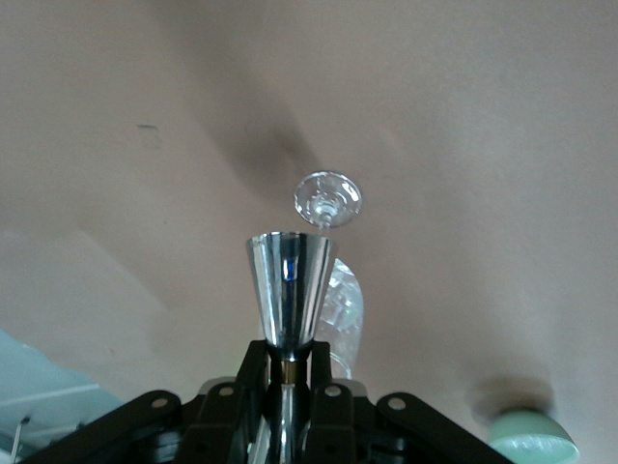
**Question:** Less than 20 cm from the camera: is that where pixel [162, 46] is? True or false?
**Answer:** false

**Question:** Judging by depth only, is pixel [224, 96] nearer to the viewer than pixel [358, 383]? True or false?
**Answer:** false

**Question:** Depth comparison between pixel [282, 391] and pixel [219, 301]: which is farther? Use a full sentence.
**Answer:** Out of pixel [282, 391] and pixel [219, 301], the one further from the camera is pixel [219, 301].

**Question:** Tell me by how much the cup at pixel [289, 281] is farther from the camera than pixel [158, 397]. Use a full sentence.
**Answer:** The camera's distance to the cup at pixel [289, 281] is greater than its distance to pixel [158, 397] by 3.1 cm.

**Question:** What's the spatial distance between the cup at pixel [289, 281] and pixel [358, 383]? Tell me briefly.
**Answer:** Straight-line distance, the cup at pixel [289, 281] to pixel [358, 383]: 4.4 cm.

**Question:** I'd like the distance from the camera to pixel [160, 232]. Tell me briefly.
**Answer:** From the lens, pixel [160, 232] is about 44.8 cm away.

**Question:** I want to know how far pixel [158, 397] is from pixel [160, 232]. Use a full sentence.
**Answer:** The actual distance between pixel [158, 397] and pixel [160, 232] is close to 36.7 cm.

